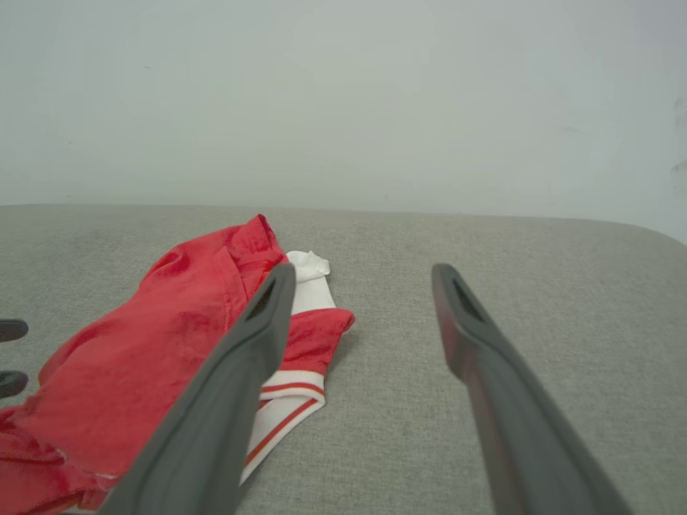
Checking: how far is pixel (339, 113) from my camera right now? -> Approximately 0.537 m.
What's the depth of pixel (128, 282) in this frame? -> Around 0.336 m.
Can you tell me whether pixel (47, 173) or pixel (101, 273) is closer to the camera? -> Pixel (101, 273) sits closer.
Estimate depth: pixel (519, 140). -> Somewhere near 0.520 m.
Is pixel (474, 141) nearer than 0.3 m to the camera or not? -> nope
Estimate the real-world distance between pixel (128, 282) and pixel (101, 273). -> roughly 0.037 m
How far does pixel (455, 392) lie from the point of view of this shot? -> It's about 0.228 m away.
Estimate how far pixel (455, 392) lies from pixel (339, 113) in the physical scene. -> approx 0.447 m
